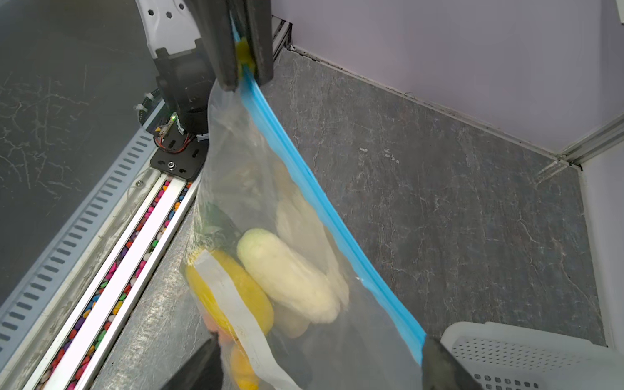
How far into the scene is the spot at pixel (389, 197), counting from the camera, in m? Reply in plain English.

Approximately 0.498 metres.

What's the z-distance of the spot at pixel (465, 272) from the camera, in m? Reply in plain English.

Maybe 0.461 metres.

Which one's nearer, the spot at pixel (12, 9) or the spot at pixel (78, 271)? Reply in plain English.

The spot at pixel (78, 271), it seems.

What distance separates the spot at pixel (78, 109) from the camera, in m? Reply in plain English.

0.466 metres or so.

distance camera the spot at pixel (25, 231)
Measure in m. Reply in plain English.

Close to 0.384 metres.

